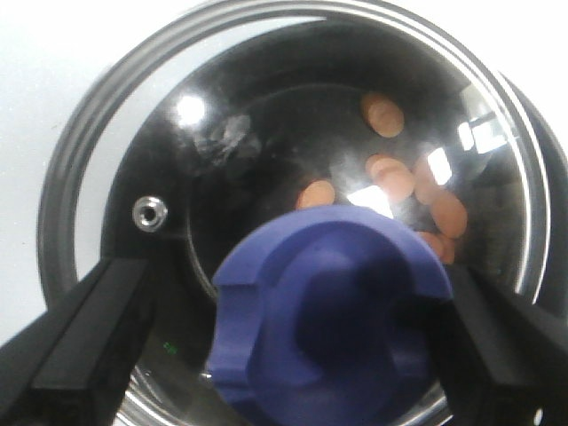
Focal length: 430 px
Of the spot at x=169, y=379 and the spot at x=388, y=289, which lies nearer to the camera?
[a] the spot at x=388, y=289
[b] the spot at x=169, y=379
a
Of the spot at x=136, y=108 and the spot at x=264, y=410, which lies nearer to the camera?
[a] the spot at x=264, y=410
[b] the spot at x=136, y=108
a
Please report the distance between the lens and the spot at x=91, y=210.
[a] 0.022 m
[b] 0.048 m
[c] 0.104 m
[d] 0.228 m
d
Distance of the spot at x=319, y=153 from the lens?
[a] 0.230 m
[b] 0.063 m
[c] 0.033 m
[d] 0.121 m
a
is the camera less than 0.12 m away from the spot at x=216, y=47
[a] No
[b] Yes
a
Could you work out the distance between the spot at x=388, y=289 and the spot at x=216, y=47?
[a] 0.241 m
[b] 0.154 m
b
